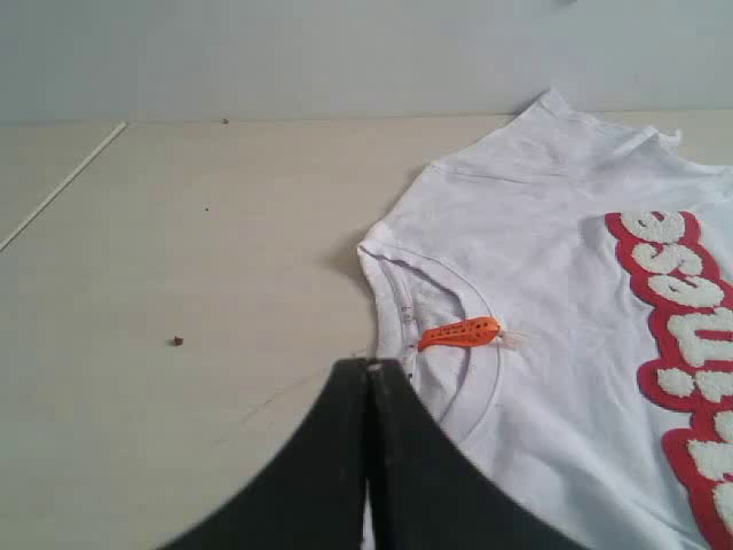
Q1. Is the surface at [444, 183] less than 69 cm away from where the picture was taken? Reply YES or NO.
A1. YES

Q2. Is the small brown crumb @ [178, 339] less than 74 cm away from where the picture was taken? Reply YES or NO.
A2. YES

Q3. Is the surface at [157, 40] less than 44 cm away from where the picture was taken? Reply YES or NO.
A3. NO

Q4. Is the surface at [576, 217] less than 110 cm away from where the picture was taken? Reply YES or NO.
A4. YES

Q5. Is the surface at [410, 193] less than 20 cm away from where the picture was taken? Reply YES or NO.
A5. NO

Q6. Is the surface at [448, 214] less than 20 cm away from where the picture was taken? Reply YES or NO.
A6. NO

